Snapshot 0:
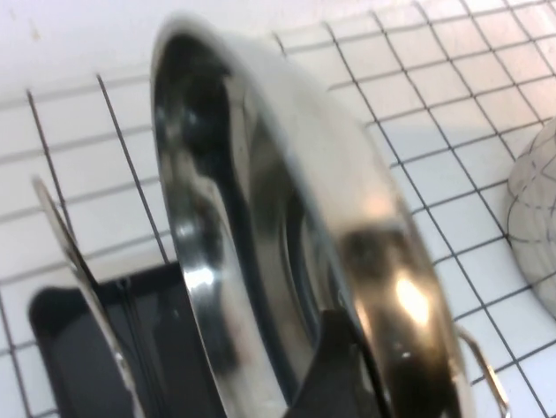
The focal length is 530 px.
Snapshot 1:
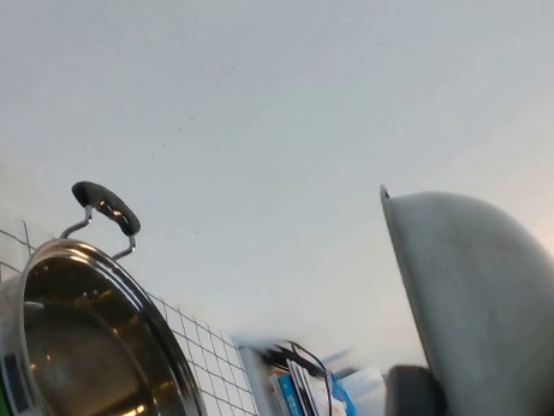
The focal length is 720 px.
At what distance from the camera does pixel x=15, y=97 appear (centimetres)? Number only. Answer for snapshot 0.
38.2

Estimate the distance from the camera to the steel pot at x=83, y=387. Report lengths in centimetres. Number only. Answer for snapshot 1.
55.2

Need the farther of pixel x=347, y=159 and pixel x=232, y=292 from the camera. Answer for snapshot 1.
pixel x=232, y=292

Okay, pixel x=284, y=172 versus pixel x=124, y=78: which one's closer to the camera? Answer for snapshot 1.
pixel x=124, y=78

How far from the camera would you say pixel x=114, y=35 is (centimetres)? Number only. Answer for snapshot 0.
37.4

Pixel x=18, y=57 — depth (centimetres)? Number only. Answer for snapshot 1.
58.0

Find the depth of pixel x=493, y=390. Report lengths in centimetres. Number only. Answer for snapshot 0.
35.7

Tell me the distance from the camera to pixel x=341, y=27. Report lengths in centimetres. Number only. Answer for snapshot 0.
49.5

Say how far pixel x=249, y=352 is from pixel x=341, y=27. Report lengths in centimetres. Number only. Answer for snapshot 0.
34.2

